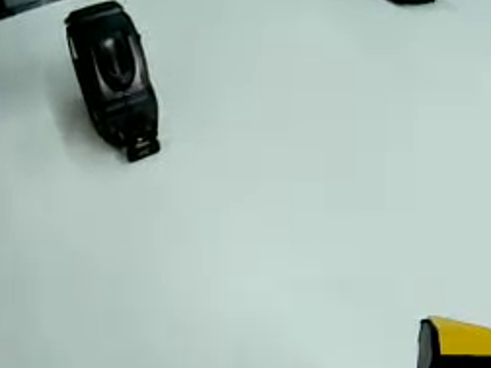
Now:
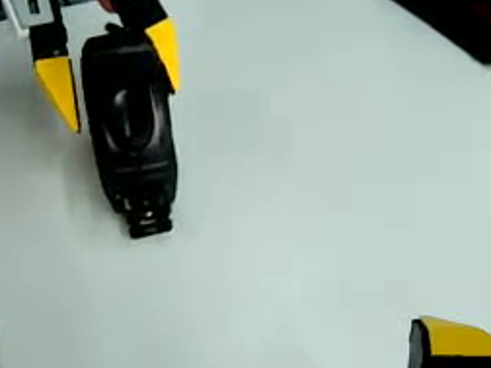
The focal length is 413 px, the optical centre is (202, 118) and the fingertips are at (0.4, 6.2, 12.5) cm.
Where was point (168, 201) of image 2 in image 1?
[153, 127]
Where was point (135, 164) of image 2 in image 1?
[123, 101]
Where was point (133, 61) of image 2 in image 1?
[111, 20]
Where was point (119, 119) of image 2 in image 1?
[109, 61]
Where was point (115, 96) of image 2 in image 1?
[105, 42]
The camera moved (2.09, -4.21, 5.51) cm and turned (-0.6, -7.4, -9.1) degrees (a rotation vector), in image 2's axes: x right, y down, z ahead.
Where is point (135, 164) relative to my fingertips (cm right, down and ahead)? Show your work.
Same point in image 1: (123, 101)
Lens distortion: small
Corrected for the turn = (123, 101) rotated by (0.6, 7.4, 9.1) degrees = (181, 89)
Disparity in y = 89 − 164 = -75 px
Pixels from centre = 89 − 118 = -29 px
Depth = (focal length × move down − pixels from centre × move ahead) ÷ disparity = (413 × (-4.21) − (-29) × 5.51) ÷ (-75) = (-1738.73 − (-159.79)) ÷ (-75) = -1578.94 ÷ (-75) = 21.1 cm
Right of the camera = (x − centre x) × depth ÷ focal length = (135 − 202) × 21.1 ÷ 413 = -3.4 cm
Down from the camera = (y − centre y) × depth ÷ focal length = (164 − 118) × 21.1 ÷ 413 = 2.4 cm
From the fingertips = (right, down, depth) − fingertips = (-3.4, 2.4, 21.1) − (0.4, 6.2, 12.5) = (-3.8, -3.8, 8.6) cm
Between the fingers? no
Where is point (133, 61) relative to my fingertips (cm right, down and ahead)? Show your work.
Same point in image 1: (111, 20)
Lens distortion: small
Corrected for the turn = (111, 20) rotated by (0.6, 7.4, 9.1) degrees = (182, 8)
Disparity in y = 8 − 61 = -53 px
Pixels from centre = 8 − 118 = -110 px
Depth = (focal length × move down − pixels from centre × move ahead) ÷ disparity = (413 × (-4.21) − (-110) × 5.51) ÷ (-53) = (-1738.73 − (-606.1)) ÷ (-53) = -1132.63 ÷ (-53) = 21.4 cm
Right of the camera = (x − centre x) × depth ÷ focal length = (133 − 202) × 21.4 ÷ 413 = -3.6 cm
Down from the camera = (y − centre y) × depth ÷ focal length = (61 − 118) × 21.4 ÷ 413 = -3.0 cm
From the fingertips = (right, down, depth) − fingertips = (-3.6, -3.0, 21.4) − (0.4, 6.2, 12.5) = (-4.0, -9.2, 8.9) cm
Between the fingers? no
